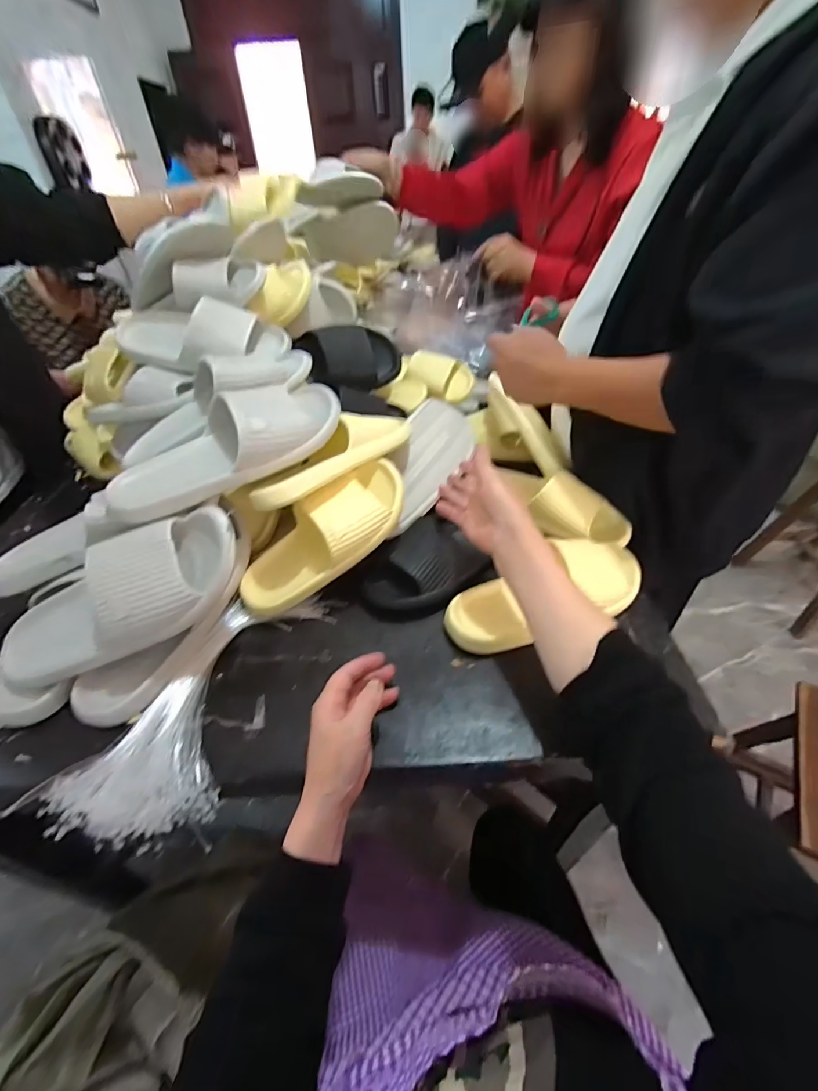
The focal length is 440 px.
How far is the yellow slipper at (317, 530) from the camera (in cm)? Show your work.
Edge pixels: (239, 595), (403, 479)
Physical size across the line of sight ≈ 24.7 cm
Apparent size = sqrt((403 - 239)^2 + (595 - 479)^2) = 201 px
Distance from the camera = focal length * physical size / apparent size = 440 * 24.7 / 201 = 54.1 cm
